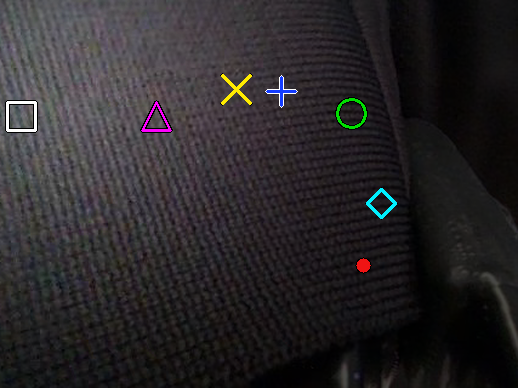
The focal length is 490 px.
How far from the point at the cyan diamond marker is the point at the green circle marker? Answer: 0.5 inches
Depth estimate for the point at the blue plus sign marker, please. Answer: 2.5 inches
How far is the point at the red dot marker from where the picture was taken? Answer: 2.4 inches
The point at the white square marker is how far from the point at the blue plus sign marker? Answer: 1.3 inches
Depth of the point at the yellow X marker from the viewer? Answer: 2.6 inches
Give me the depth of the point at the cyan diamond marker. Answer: 2.4 inches
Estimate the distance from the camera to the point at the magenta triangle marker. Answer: 2.3 inches
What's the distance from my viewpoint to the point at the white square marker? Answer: 2.5 inches
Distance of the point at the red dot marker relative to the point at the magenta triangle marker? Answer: 1.2 inches
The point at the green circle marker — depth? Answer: 2.5 inches
